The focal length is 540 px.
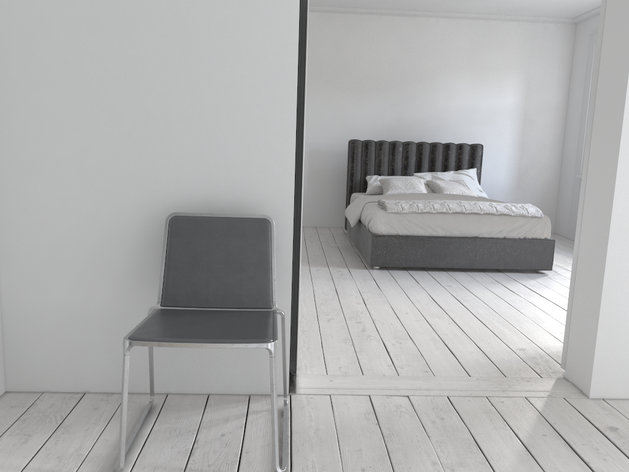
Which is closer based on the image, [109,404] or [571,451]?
[571,451]

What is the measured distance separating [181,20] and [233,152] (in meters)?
0.54

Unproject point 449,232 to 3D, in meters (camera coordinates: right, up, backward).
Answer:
(1.19, 0.01, -4.80)

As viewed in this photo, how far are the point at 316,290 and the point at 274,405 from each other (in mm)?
2366

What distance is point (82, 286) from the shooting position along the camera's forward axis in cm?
225

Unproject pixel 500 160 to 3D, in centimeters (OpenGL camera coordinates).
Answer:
(249, 99, -727)

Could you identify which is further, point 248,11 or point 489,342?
point 489,342

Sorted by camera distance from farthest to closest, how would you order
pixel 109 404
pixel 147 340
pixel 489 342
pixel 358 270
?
pixel 358 270, pixel 489 342, pixel 109 404, pixel 147 340

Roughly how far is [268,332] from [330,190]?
5.53 meters

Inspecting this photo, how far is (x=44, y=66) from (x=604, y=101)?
232 cm

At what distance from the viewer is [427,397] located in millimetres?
2378

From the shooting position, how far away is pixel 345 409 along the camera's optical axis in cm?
225

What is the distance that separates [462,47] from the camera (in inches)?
276

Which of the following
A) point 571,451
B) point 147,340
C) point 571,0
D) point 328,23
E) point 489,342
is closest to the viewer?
point 147,340

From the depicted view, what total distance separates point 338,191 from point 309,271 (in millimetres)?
2652

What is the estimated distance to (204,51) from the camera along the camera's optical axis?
2.12 meters

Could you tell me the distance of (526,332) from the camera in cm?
329

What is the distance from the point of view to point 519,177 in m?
7.32

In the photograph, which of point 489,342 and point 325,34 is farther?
point 325,34

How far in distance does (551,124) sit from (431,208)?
3.44m

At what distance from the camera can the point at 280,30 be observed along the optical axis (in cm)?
212

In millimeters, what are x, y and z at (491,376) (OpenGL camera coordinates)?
(855, -686, -2628)

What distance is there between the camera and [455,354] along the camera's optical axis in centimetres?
289
